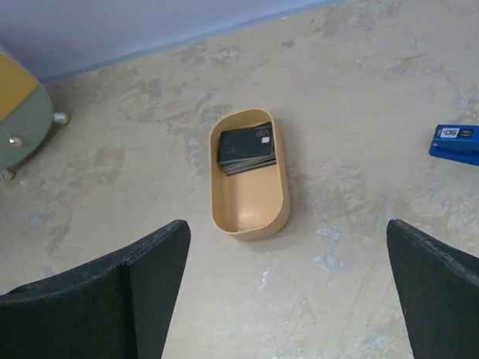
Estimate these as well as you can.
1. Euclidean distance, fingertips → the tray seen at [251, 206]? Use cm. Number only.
33.4
